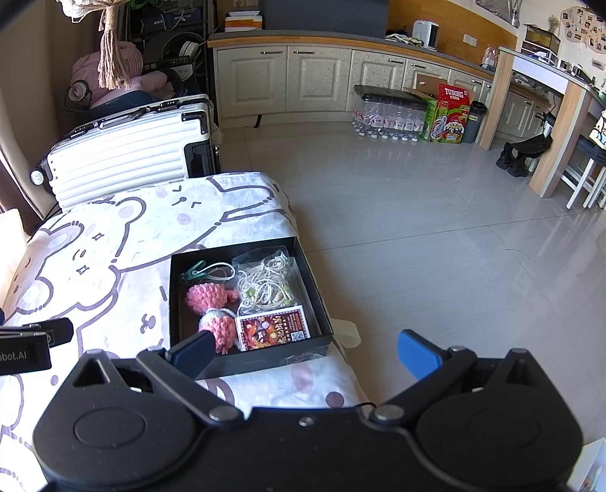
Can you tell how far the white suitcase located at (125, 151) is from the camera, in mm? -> Its depth is about 622 millimeters.
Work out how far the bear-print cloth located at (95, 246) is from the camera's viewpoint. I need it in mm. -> Depth: 528 millimeters.
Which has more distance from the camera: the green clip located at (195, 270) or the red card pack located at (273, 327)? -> The farther one is the green clip.
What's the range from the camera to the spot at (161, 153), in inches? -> The depth is 25.8 inches.
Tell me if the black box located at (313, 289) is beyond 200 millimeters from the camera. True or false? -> True
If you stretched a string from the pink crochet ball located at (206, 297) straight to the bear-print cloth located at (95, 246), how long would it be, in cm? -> ~41.2 centimeters
